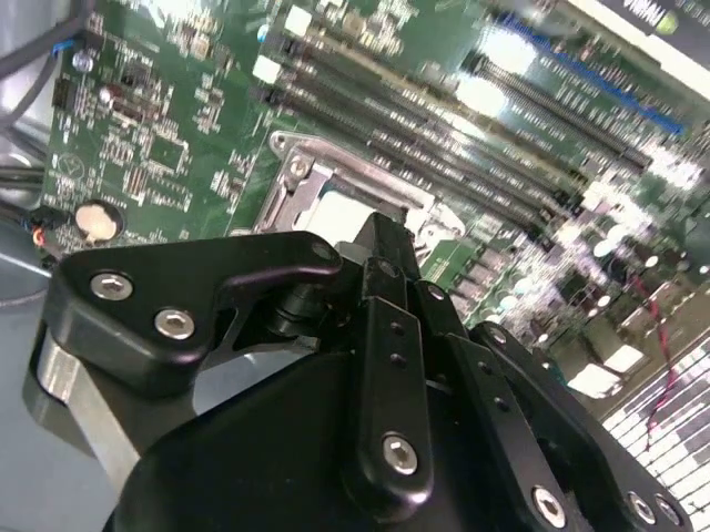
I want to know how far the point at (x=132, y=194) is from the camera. In this image, the depth of the point at (x=132, y=194) is roughly 218 millimeters.
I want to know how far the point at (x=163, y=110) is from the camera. In this image, the depth of the point at (x=163, y=110) is roughly 196 millimeters.
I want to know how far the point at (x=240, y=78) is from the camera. In this image, the depth of the point at (x=240, y=78) is roughly 188 millimeters.
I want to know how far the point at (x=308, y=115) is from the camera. In this image, the depth of the point at (x=308, y=115) is roughly 194 millimeters.
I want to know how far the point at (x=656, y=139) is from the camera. In this image, the depth of the point at (x=656, y=139) is roughly 195 millimeters.
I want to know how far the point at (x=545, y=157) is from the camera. In this image, the depth of the point at (x=545, y=157) is roughly 200 millimeters.
